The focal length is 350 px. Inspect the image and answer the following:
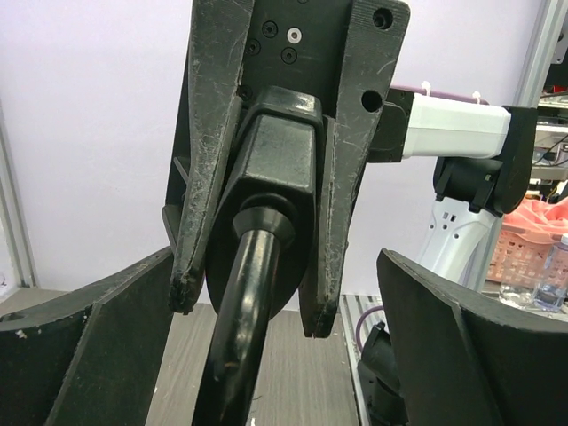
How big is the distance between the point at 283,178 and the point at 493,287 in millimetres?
946

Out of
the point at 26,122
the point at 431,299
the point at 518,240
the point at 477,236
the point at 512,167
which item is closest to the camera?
the point at 431,299

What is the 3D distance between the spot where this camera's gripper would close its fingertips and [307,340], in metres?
0.555

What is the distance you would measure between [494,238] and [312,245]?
0.761 metres

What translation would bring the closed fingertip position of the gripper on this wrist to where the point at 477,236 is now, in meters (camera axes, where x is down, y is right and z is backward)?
(0.009, 0.232, -0.262)

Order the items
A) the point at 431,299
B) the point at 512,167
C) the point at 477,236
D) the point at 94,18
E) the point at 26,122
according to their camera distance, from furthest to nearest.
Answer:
the point at 26,122, the point at 94,18, the point at 477,236, the point at 512,167, the point at 431,299

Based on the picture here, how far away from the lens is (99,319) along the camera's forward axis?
8.2cm

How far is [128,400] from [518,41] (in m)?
0.779

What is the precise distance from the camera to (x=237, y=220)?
8.3 centimetres

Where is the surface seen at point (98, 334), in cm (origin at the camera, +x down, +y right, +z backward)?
(2.8, -4.4, -8.1)

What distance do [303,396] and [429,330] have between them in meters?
0.508

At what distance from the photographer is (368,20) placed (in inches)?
4.57

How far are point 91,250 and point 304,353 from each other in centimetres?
52.3

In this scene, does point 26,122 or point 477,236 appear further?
point 26,122

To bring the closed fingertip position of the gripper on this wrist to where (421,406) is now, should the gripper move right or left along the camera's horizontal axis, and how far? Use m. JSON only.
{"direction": "right", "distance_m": 0.043}

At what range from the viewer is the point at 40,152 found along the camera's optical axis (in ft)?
2.308

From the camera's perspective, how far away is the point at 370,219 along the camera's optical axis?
2.439 ft

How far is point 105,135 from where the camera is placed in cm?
68.8

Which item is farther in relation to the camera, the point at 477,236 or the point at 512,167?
the point at 477,236

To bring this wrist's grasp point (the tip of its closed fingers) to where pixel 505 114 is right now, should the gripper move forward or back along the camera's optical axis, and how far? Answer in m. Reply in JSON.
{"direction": "forward", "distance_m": 0.207}

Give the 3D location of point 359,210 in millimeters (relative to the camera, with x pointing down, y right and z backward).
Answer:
(-9, 160, -738)

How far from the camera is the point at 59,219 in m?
0.755

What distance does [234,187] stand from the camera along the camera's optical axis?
8.4cm

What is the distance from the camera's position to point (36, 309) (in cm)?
8.1

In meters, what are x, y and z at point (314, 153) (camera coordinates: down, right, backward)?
(-0.017, 0.008, -0.096)

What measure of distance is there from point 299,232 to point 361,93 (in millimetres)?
59

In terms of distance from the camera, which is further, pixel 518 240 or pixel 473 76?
pixel 518 240
